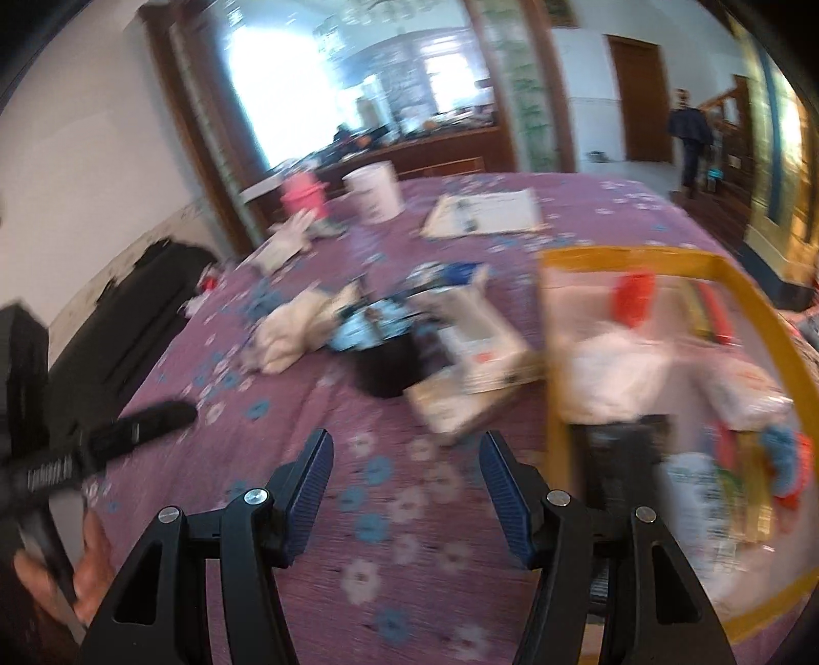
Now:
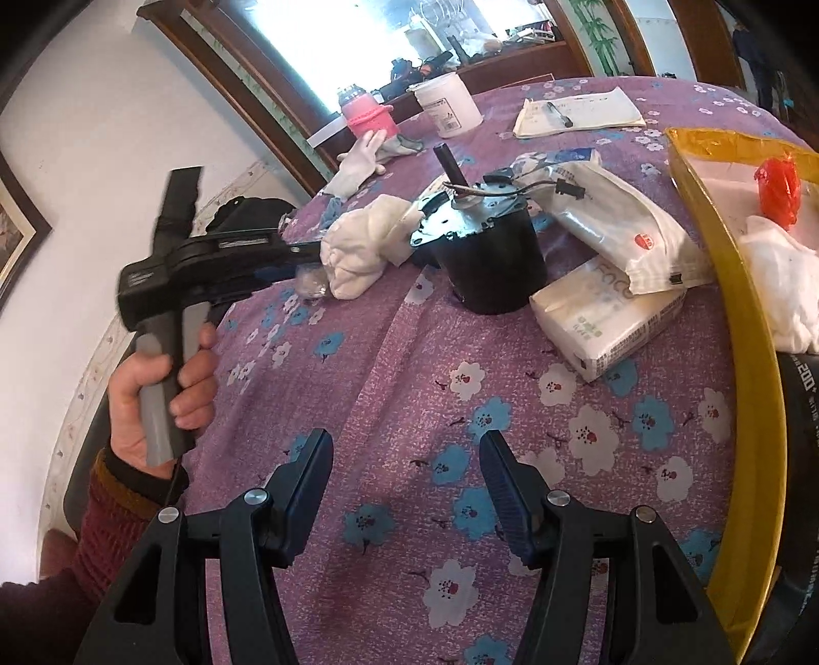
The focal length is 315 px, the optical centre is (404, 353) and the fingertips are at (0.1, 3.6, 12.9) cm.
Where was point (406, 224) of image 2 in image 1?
[323, 323]
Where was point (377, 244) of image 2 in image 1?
[301, 333]
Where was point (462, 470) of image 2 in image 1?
[361, 502]
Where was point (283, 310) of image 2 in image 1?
[214, 372]
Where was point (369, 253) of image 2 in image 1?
[294, 340]
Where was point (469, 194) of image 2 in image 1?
[371, 315]
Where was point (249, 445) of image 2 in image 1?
[192, 484]
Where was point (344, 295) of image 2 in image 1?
[271, 370]
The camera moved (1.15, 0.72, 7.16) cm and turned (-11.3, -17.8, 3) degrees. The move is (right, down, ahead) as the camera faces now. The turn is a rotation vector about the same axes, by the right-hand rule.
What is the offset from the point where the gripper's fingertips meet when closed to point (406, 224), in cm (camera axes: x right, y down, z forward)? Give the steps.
Match in image 1: (323, 323)
Lens distortion: too large to triangulate
Estimated depth ~ 20.7 cm
Right of the camera ~ 0.1 cm
Down from the camera ~ -9.0 cm
Offset = (right, down, depth) - fingertips = (0.1, -9.0, 20.7) - (0.1, 3.6, 12.9) = (0.0, -12.6, 7.8) cm
Would closing now pinch that exact spot? no
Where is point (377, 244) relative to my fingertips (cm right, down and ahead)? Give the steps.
Match in image 1: (301, 333)
Lens distortion: too large to triangulate
Estimated depth ~ 22.3 cm
Right of the camera ~ -1.9 cm
Down from the camera ~ -8.1 cm
Offset = (right, down, depth) - fingertips = (-1.9, -8.1, 22.3) - (0.1, 3.6, 12.9) = (-2.0, -11.7, 9.4) cm
Would closing now pinch that exact spot? no
